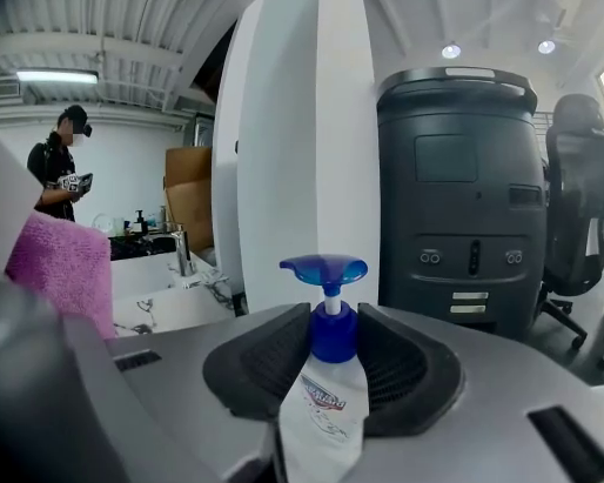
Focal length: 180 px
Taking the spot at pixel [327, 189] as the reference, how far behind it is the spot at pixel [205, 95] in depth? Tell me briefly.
My estimate is 69.1 inches.
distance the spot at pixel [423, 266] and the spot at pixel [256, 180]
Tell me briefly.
17.0 inches or so.
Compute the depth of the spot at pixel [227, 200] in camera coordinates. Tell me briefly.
Maybe 41.6 inches.
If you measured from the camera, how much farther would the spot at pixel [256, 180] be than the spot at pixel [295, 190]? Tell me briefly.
About 2.3 inches.
